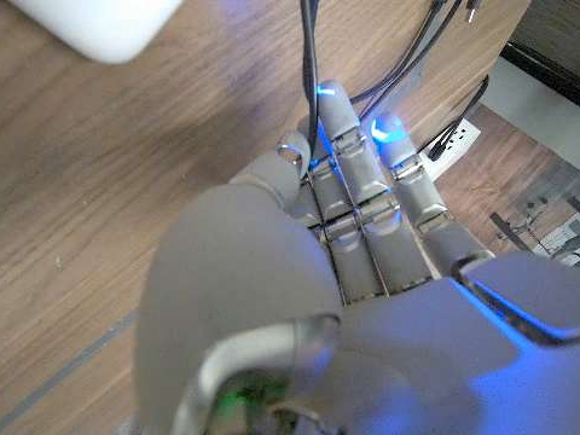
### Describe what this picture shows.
A grey robotic hand with blue light on it reaches over a wood-grain surface near some cables, with part of a white object at the top left.

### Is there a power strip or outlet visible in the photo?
Yes, a white one is visible on the right side.

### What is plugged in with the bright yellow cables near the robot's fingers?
The cables there are black, not yellow.

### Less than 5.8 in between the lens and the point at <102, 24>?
Yes

